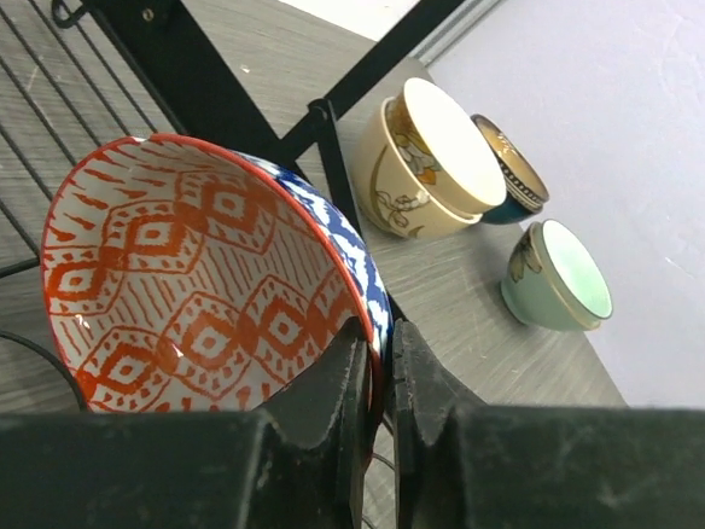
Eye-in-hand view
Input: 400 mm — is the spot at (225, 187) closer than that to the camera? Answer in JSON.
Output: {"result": true}
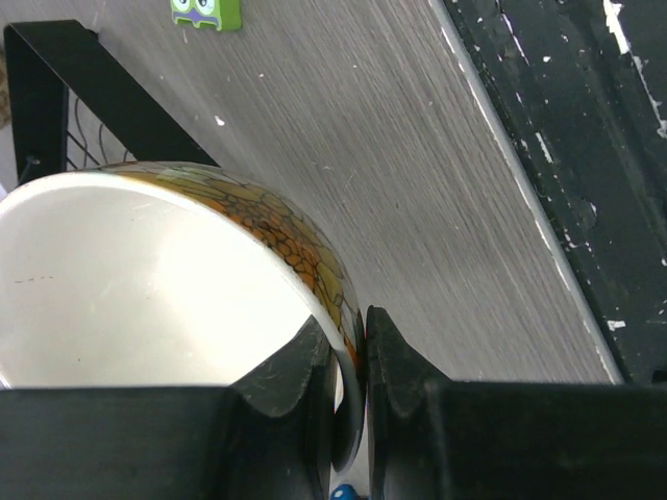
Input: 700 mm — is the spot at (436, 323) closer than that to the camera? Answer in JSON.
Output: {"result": true}
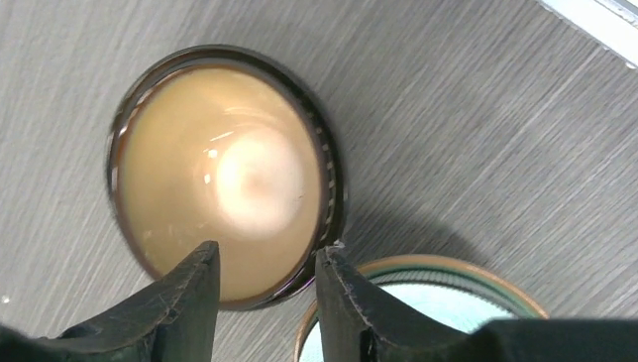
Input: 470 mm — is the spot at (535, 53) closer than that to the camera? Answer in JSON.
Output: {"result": true}
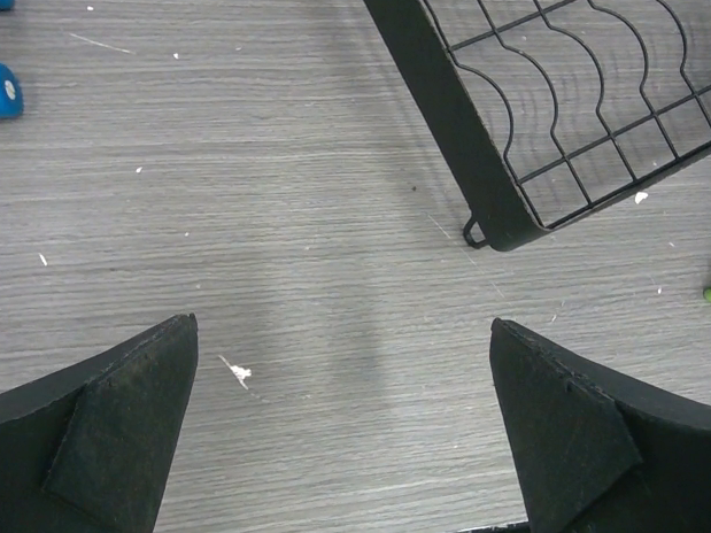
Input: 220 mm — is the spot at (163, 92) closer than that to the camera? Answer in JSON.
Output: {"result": false}
